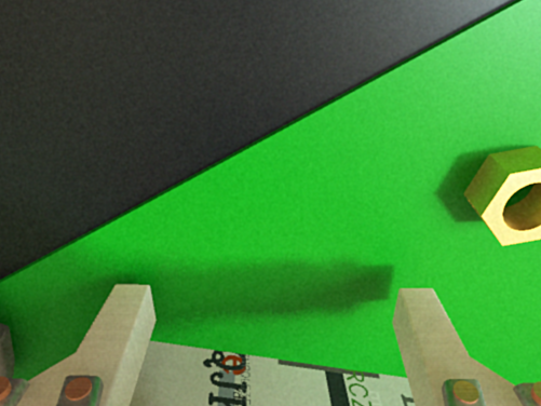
Q: camera to point (468, 224) distance pls
Say it as you would aloud.
A: Five inches
Q: Let me know whether the nut at (531, 208) is farther from the camera than 2.8 inches.
A: Yes
Q: Depth of point (261, 233) from the viewer? Say it as you would aloud.
A: Four inches
Q: Judging from the image, how far is point (125, 192) from point (468, 224)? Say it as you would aloud.
A: Three inches
Q: If I'm looking through this camera, how far away is point (125, 192)? Say it as you would aloud.
A: Four inches
Q: Range to point (485, 341)? Say it as you would aloud.
A: Five inches
Q: Depth estimate for point (404, 35), please. Say it as you would aloud.
A: Four inches
